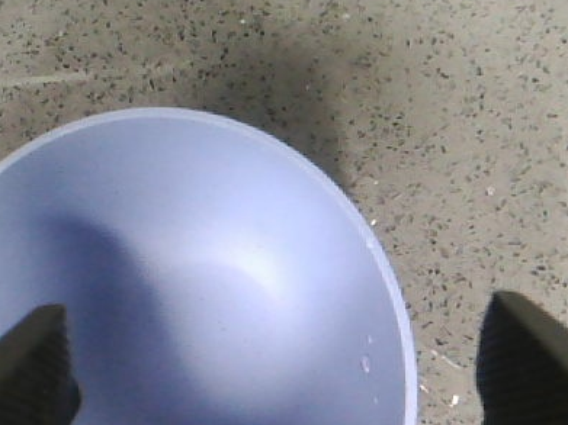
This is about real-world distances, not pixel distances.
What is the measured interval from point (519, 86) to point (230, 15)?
0.116 metres

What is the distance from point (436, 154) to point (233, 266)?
8.6 cm

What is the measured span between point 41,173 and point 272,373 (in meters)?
0.103

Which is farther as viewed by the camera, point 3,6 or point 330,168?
point 3,6

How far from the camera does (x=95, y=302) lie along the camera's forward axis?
264mm

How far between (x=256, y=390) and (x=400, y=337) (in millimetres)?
81

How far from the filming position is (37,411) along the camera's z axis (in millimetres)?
100

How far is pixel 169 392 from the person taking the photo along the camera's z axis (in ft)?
0.846

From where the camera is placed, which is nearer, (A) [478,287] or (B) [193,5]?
(A) [478,287]

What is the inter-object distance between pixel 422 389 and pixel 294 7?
0.152 metres

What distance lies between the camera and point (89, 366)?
26.2 cm

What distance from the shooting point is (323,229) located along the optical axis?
0.212 meters

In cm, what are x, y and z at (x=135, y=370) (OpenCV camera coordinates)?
(-5.3, 5.6, 26.1)

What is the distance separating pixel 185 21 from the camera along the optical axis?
0.285 m

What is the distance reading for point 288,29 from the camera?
27.8cm

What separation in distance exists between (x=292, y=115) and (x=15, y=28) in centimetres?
12.5

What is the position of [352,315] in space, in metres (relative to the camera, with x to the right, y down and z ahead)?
(0.021, 0.031, 0.217)

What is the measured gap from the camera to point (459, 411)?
0.831ft

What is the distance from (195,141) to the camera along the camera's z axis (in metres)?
0.216

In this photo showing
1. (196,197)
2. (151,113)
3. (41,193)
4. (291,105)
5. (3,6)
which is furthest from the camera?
(3,6)

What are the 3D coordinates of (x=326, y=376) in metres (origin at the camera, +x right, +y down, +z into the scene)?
(0.014, 0.053, 0.234)

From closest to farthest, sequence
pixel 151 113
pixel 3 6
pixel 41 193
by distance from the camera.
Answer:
pixel 151 113, pixel 41 193, pixel 3 6
